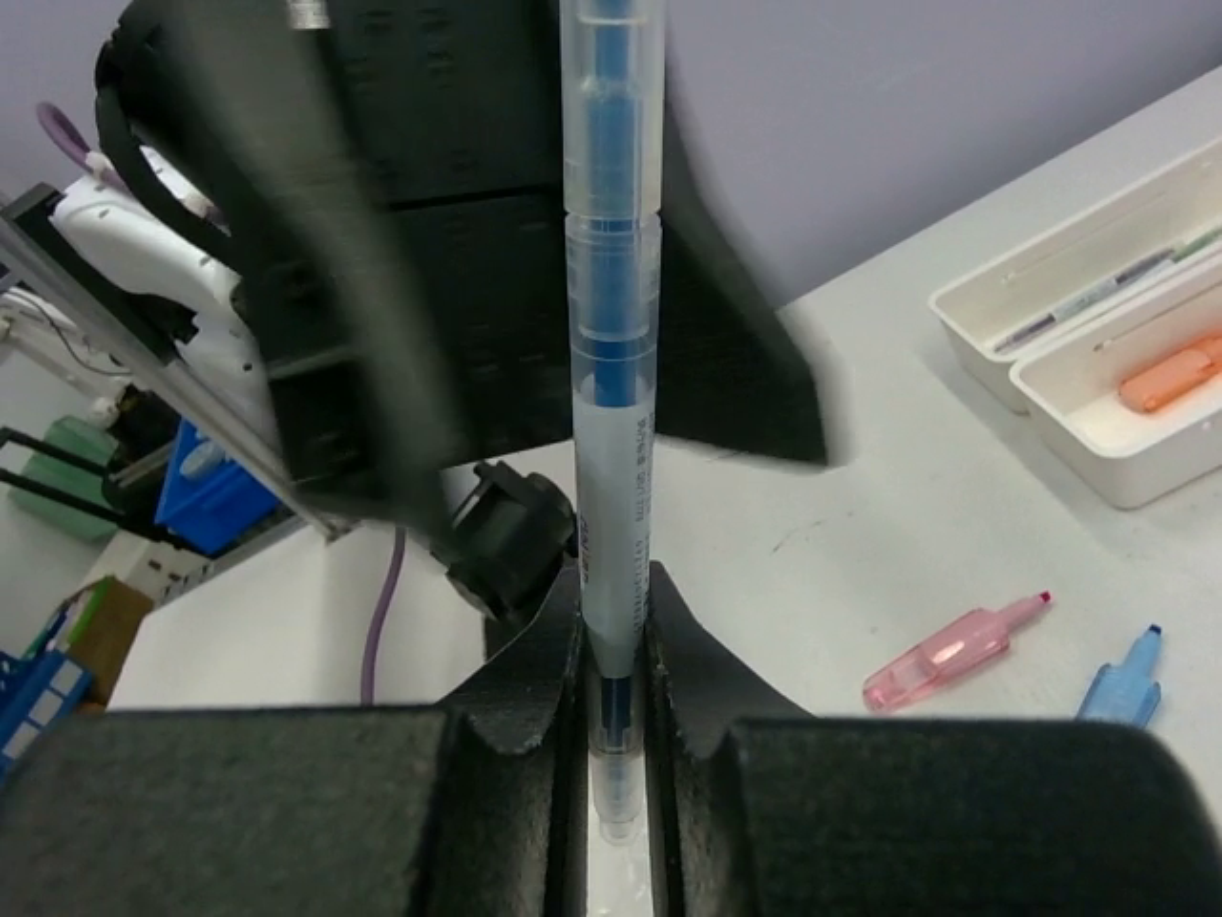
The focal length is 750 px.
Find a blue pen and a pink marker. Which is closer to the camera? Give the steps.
Blue pen: at (1121, 696), depth: about 35.6 cm
Pink marker: at (969, 640), depth: about 41.0 cm
Comparison: 35.6 < 41.0
Closer to the camera: blue pen
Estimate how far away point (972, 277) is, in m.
0.524
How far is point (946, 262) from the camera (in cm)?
64.3
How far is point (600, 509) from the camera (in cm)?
10.1
